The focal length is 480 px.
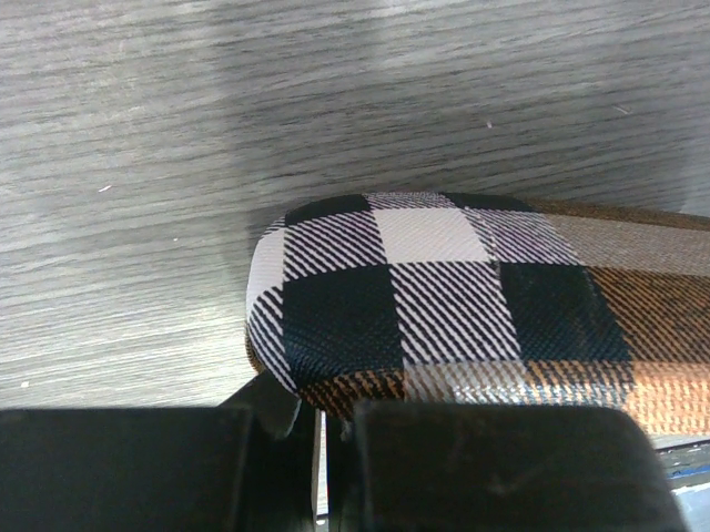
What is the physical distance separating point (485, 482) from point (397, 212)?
0.064 meters

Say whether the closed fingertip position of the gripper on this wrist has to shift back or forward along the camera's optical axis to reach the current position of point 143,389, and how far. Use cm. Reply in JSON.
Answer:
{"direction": "forward", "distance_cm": 2.6}

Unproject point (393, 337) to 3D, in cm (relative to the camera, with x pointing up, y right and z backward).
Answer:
(-1.0, 0.5, -6.9)

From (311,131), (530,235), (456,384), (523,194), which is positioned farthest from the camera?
(523,194)

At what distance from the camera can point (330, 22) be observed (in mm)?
92

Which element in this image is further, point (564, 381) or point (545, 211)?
point (545, 211)

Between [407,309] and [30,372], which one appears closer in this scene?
[407,309]

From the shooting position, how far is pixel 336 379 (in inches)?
2.71

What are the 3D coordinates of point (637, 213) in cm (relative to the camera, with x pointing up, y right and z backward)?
(1.2, 6.2, -10.9)

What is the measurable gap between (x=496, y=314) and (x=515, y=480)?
0.042 meters

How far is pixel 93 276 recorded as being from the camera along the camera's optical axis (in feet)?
0.421

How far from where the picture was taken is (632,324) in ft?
0.243

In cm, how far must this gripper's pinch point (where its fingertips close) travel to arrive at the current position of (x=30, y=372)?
10.0

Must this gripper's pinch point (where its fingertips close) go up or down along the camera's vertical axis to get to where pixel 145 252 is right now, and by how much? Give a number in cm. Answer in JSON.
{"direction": "up", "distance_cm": 2.3}

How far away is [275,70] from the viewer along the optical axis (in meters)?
0.097

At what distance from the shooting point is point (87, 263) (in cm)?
12.4

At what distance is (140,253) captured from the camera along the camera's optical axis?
12.5 cm

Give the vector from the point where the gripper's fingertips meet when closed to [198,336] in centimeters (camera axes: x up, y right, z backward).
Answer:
(-0.5, -4.2, -0.8)

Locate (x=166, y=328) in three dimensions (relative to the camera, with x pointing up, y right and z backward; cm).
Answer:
(-2.0, -6.1, -15.1)

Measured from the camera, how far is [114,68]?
9.0cm

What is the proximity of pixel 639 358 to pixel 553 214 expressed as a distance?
0.035 m

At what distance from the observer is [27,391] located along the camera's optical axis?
161 mm

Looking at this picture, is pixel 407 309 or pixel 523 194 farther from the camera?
pixel 523 194

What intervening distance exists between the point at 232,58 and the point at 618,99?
9.2 centimetres

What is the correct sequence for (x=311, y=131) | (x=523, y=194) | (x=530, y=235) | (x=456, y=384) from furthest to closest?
1. (x=523, y=194)
2. (x=311, y=131)
3. (x=530, y=235)
4. (x=456, y=384)

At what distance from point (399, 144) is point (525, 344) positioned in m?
0.064
